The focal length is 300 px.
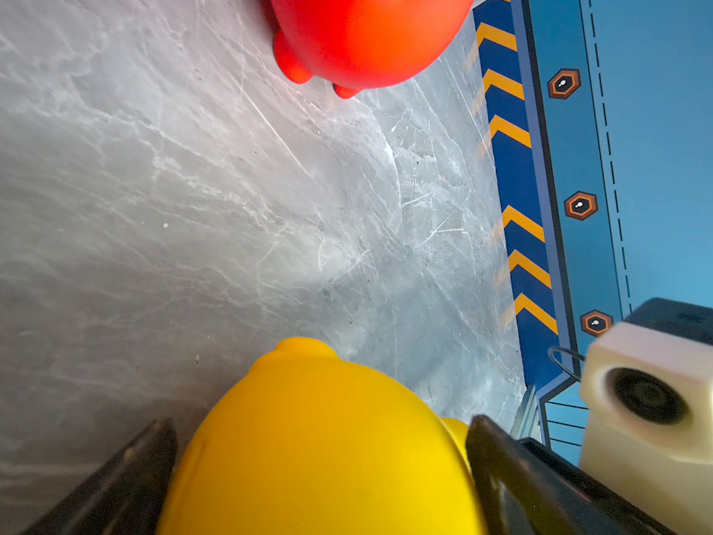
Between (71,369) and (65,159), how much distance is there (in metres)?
0.064

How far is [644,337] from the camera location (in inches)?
4.52

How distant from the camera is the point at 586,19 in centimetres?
52.7

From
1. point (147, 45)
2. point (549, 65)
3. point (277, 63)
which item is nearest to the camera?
point (147, 45)

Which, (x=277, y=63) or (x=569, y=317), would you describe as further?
(x=569, y=317)

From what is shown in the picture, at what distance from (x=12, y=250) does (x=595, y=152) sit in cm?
70.8

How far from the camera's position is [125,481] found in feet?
0.212

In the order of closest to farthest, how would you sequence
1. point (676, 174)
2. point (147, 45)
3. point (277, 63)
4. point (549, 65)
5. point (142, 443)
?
point (142, 443) → point (147, 45) → point (277, 63) → point (676, 174) → point (549, 65)

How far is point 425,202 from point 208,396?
26.0cm

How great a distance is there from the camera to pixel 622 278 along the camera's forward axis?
0.559 metres

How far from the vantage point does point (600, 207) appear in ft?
1.831

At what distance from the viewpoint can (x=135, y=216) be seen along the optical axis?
0.343 ft

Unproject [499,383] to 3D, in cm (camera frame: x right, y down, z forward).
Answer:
(20.5, 15.8, 46.8)

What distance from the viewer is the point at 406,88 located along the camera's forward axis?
30.2cm

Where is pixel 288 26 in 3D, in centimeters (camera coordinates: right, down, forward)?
(-3.4, -11.1, 14.3)

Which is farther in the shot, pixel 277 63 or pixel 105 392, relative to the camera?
pixel 277 63

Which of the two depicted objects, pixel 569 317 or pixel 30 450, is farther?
pixel 569 317

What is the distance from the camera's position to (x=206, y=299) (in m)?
0.124

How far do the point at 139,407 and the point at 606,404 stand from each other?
175mm

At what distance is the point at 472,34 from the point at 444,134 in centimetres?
28.1

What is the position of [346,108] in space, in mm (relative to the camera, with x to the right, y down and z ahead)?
(-9, -108, 218)

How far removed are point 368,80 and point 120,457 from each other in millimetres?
181

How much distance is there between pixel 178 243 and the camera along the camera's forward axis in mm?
116
